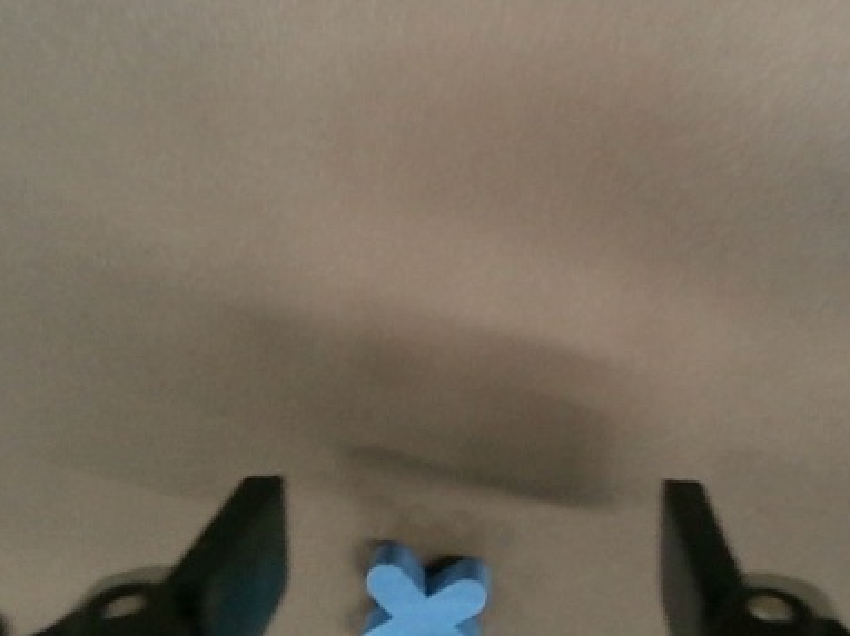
How far is the small blue x-shaped letter from where the fingertips are? (Unit: inches) Leave out the unit.
0.8
